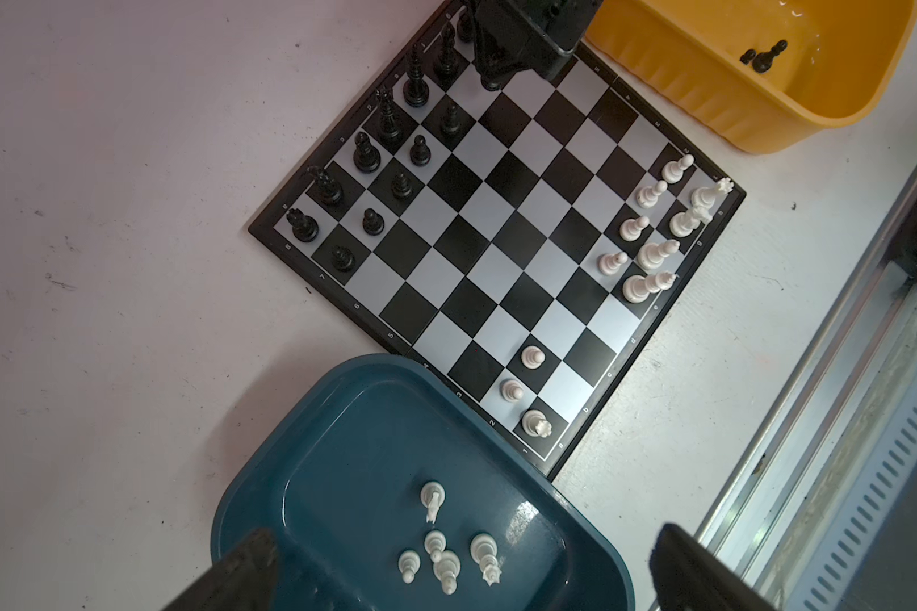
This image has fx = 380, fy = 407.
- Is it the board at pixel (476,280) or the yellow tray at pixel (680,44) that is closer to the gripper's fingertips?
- The board
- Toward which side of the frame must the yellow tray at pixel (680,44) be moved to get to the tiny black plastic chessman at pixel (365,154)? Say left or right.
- Left
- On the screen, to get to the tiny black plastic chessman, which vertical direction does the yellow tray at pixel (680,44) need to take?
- Down
